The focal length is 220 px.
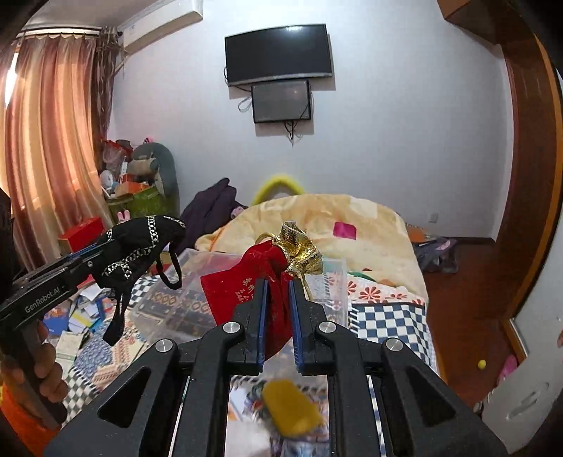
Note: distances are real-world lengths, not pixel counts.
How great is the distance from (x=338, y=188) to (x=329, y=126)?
18.52 inches

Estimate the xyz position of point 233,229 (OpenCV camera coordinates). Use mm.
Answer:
(-162, -15, 849)

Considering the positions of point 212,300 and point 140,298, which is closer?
point 212,300

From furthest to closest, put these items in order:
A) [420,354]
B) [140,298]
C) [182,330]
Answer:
[140,298], [182,330], [420,354]

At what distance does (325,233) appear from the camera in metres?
0.74

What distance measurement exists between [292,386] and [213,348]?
167mm

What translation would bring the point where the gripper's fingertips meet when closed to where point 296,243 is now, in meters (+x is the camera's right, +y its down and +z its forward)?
(0.012, -0.030, 0.007)

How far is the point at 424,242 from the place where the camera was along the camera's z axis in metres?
1.22

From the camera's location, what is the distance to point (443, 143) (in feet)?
3.88

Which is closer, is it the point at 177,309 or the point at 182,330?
the point at 182,330

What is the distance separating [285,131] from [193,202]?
84.3 cm

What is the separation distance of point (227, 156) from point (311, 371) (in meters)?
1.70

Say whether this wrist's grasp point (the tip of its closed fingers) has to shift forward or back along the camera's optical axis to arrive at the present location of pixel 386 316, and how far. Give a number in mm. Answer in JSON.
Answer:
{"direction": "forward", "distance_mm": 143}

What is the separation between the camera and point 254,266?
0.455ft

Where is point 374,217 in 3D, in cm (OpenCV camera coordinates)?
(38.5, -6.1, 77.8)

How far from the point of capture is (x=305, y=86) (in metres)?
1.19

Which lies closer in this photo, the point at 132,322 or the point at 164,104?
the point at 132,322

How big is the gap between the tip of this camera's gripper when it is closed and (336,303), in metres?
0.22

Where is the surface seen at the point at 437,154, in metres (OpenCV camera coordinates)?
(1.236, -0.601, 1.238)

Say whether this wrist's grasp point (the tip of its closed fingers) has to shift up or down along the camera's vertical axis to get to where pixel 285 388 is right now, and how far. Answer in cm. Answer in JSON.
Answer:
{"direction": "down", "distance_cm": 11.7}

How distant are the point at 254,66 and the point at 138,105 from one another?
1.19 m

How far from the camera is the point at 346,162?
1.45 metres

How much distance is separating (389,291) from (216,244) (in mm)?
604

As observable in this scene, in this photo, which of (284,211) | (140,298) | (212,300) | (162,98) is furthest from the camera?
(162,98)

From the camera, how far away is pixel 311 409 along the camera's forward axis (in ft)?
0.51

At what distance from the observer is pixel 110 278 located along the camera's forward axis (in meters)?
0.14

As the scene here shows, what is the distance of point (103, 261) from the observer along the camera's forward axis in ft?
0.46
